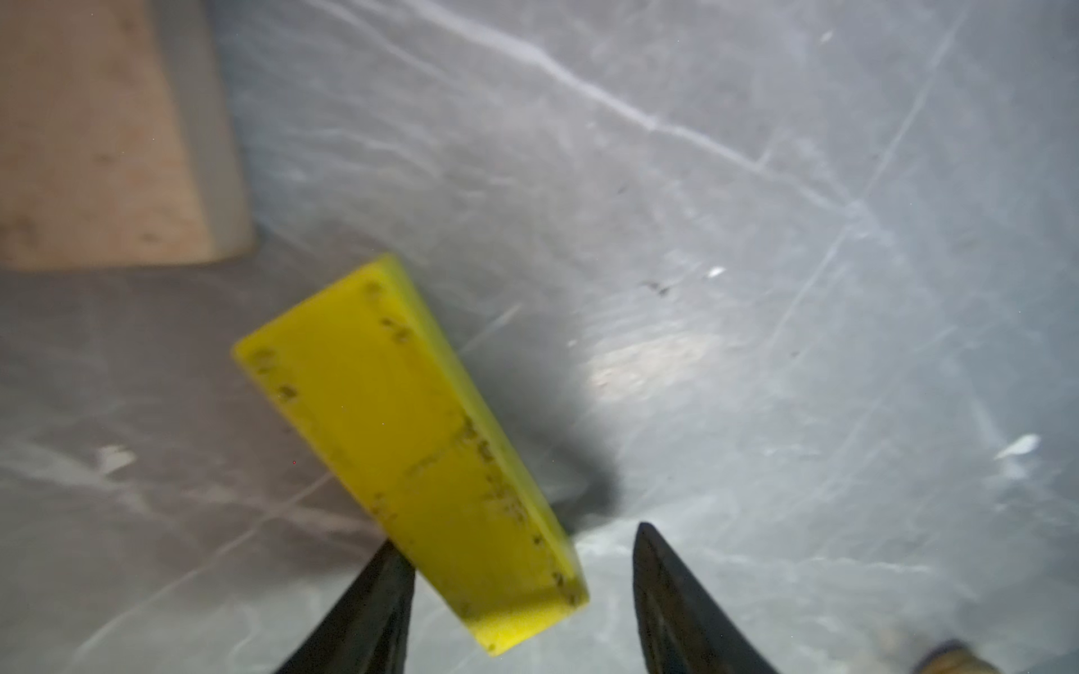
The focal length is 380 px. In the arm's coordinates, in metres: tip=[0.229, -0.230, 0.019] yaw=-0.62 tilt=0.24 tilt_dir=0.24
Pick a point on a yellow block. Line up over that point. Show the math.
Yellow block: pixel (409, 444)
Spot straight below the gripper: (527, 544)
Error right in the image ≈ -0.023 m
Error up in the image ≈ 0.036 m
Image right, in the arm's axes = (cos(yaw), sin(yaw)) = (cos(-0.62), sin(-0.62)) = (0.814, -0.581)
Image up, in the arm's axes = (-sin(yaw), cos(yaw)) = (0.581, 0.814)
Move = error right · image right + error up · image up = -0.023 · (0.814, -0.581) + 0.036 · (0.581, 0.814) = (0.002, 0.043) m
New position = tip + move = (0.229, -0.230) + (0.002, 0.043) = (0.231, -0.187) m
Distance to move = √(0.002² + 0.043²) = 0.043 m
Lined up before the move (within 0.02 m)? 0.043 ≥ 0.02, so no
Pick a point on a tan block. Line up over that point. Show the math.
Tan block: pixel (99, 146)
Spot straight below the gripper: (527, 544)
Error right in the image ≈ -0.061 m
Error up in the image ≈ 0.084 m
Image right, in the arm's axes = (cos(yaw), sin(yaw)) = (cos(-0.62), sin(-0.62)) = (0.814, -0.581)
Image up, in the arm's axes = (-sin(yaw), cos(yaw)) = (0.581, 0.814)
Move = error right · image right + error up · image up = -0.061 · (0.814, -0.581) + 0.084 · (0.581, 0.814) = (-0.001, 0.104) m
New position = tip + move = (0.229, -0.230) + (-0.001, 0.104) = (0.228, -0.126) m
Distance to move = √((-0.001)² + 0.104²) = 0.104 m
Lined up before the move (within 0.02 m)? 0.104 ≥ 0.02, so no
